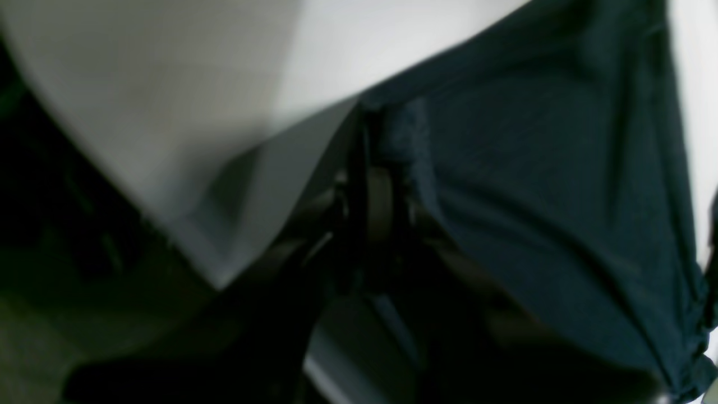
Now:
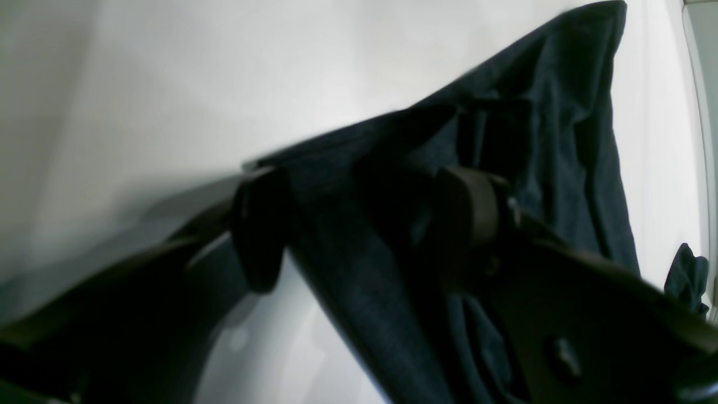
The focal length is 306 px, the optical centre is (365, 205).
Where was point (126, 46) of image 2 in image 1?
out of view
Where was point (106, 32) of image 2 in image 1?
out of view
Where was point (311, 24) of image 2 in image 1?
out of view
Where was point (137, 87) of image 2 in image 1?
out of view
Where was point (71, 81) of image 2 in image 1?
out of view
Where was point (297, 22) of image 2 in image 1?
out of view
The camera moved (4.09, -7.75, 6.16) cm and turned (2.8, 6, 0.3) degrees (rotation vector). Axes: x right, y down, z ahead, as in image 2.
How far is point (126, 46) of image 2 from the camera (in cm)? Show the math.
Match in image 1: out of view, so can't triangulate
Depth by eye ≈ 9.2 cm
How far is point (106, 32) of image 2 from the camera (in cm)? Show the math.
Match in image 1: out of view, so can't triangulate
Depth by eye ≈ 8.9 cm
